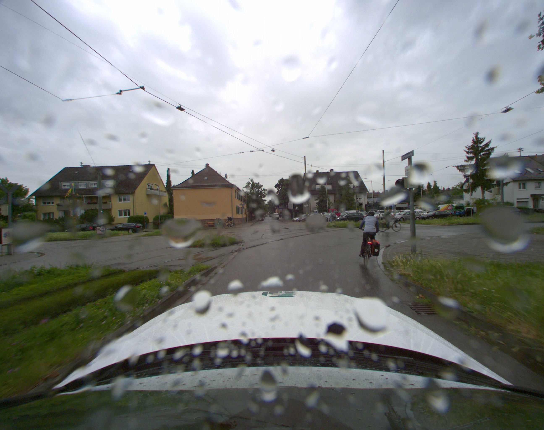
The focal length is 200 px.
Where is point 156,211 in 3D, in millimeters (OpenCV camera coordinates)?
(-26124, -568, 44649)

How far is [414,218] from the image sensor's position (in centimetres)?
2573

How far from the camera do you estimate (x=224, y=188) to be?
1361 inches

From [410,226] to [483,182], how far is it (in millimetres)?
30705

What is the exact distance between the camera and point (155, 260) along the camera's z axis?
24.8 ft

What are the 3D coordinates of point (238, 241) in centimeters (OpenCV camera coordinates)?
(-216, 157, 1171)

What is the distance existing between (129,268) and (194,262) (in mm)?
2140

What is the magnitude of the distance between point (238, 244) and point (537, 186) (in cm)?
5872

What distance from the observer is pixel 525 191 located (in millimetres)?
38016

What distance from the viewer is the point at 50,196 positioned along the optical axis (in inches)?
1499

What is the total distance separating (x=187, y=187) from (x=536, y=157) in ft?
229

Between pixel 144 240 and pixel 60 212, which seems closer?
pixel 144 240

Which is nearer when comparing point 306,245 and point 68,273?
point 68,273

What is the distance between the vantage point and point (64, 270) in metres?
5.50

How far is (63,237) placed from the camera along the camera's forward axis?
65.1ft

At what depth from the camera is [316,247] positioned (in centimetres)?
953

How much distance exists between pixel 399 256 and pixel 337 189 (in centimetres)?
4921

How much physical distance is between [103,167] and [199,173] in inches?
956

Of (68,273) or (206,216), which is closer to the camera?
(68,273)

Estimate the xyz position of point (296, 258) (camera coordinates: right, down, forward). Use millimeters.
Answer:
(721, 1545, 7142)

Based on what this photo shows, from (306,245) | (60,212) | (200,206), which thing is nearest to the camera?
(306,245)

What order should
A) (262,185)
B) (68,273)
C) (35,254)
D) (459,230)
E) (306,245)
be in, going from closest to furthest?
(68,273) → (306,245) → (35,254) → (459,230) → (262,185)

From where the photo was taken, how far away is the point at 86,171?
1666 inches
